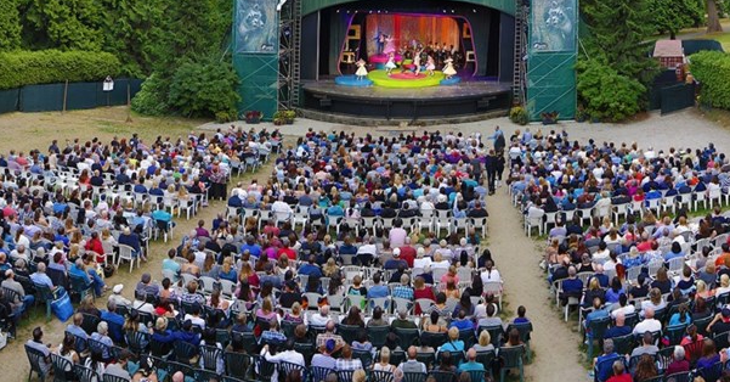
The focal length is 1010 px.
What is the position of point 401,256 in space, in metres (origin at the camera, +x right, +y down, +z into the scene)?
(0.58, 1.04, 16.12)

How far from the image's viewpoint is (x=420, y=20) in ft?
136

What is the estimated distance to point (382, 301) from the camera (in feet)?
47.4

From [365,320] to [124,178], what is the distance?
409 inches

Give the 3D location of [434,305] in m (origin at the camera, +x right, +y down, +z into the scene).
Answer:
(0.94, 1.55, 13.65)

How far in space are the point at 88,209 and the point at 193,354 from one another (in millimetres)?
7120

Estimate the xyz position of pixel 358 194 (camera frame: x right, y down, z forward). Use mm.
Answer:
(-128, 63, 21267)

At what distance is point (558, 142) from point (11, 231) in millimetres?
14704

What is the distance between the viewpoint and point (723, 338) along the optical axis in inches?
484

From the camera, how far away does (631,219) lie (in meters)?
20.2

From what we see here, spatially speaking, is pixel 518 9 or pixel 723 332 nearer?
pixel 723 332

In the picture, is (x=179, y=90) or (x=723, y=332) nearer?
(x=723, y=332)

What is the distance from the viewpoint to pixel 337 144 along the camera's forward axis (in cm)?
2718

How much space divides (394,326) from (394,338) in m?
0.93

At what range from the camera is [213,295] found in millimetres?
14246

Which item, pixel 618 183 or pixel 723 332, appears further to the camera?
pixel 618 183

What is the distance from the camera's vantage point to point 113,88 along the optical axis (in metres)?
40.1

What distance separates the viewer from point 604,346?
41.9ft

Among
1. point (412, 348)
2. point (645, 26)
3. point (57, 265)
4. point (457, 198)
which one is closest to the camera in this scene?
point (412, 348)

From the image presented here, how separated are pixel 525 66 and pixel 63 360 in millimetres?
26584

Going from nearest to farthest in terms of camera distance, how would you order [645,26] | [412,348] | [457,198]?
[412,348] < [457,198] < [645,26]

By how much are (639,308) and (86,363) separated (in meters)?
7.14

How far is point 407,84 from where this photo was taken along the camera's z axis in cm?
3834
